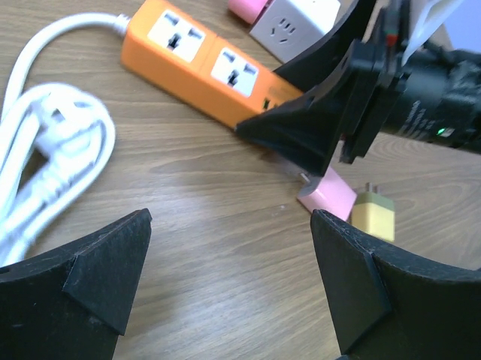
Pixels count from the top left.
If the pink plug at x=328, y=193 were pushed a little toward the left edge of the frame, would it get farther from the centre?
no
When the pink plug is dragged toward the photo's centre, which side of it leads, right or left?
left
